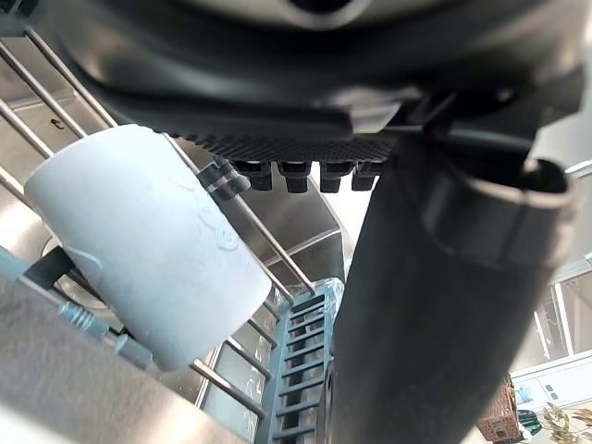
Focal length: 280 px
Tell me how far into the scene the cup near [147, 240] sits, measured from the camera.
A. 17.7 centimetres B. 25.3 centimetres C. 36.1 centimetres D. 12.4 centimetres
D.
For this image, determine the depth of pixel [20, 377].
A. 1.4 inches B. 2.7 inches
B.
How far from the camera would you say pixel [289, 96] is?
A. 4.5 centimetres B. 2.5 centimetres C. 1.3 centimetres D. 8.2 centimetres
A.
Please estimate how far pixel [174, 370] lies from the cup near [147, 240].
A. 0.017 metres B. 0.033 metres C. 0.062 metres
C.
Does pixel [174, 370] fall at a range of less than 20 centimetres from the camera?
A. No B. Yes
B.
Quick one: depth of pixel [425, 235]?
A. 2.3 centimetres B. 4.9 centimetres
B.
